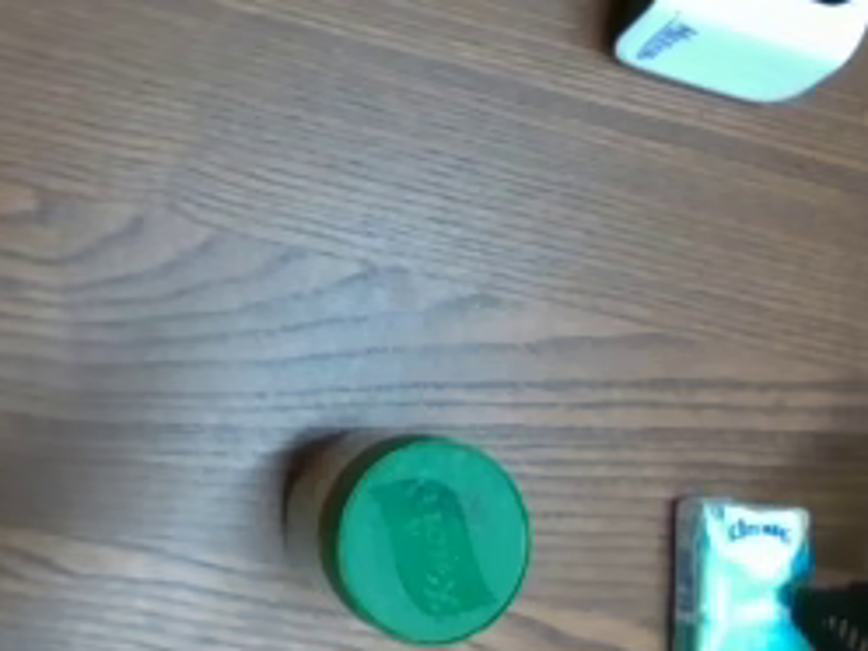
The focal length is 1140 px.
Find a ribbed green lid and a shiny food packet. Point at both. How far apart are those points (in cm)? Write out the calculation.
Ribbed green lid: at (425, 526), depth ~ 36.6 cm
Shiny food packet: at (743, 544), depth ~ 46.9 cm
Difference in the image plane ~ 14.0 cm
Depth difference = 46.9 - 36.6 = 10.3 cm
Straight-line distance = sqrt(difference in the image plane**2 + depth difference**2) = sqrt(14.0**2 + 10.3**2) = 17.4 cm
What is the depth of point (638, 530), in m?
0.478
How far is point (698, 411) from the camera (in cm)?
49.2
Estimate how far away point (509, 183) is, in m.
0.480
